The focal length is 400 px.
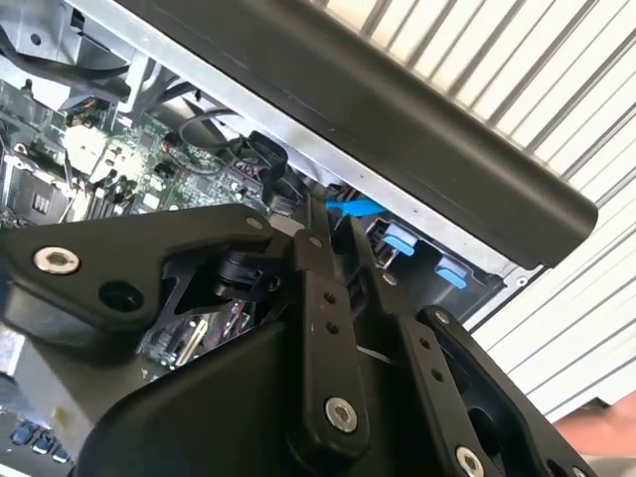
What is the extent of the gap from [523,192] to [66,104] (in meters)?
0.274

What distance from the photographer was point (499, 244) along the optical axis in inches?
6.85

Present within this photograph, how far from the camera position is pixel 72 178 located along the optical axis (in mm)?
364

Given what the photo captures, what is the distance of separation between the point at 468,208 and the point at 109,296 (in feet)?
0.470

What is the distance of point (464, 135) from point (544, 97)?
0.581ft

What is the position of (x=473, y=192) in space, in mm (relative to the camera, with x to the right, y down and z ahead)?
(66, -19, 165)

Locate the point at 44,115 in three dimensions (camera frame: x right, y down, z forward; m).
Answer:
(-0.240, -0.107, 0.343)

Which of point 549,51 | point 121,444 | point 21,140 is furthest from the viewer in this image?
point 21,140

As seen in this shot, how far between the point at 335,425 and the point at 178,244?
0.051 metres

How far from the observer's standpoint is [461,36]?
0.271 m

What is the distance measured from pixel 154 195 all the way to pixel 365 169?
26.1 cm

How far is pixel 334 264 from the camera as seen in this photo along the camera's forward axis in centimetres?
11.3

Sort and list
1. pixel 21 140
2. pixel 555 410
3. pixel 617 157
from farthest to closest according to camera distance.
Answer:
pixel 555 410 > pixel 21 140 > pixel 617 157

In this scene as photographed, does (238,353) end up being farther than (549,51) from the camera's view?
No

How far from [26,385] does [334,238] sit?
0.110 metres

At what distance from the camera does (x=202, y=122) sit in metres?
0.329

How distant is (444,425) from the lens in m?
0.071

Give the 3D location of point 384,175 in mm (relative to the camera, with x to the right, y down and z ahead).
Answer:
(29, -26, 167)

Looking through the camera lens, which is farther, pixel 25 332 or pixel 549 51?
pixel 549 51

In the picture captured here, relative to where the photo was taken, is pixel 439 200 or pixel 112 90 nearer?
pixel 439 200

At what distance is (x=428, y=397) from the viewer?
76 mm

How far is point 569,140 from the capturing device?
0.298m

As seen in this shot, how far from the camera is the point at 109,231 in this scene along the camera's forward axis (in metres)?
0.081
